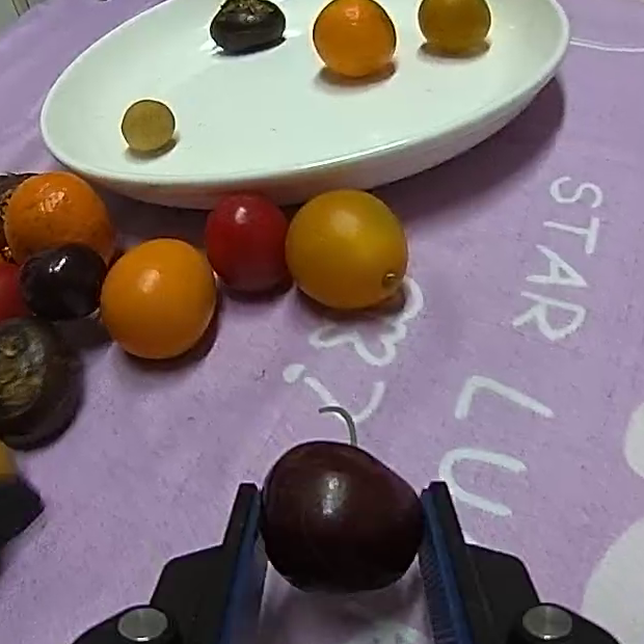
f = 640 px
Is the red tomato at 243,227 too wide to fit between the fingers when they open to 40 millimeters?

no

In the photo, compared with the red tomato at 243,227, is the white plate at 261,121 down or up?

up

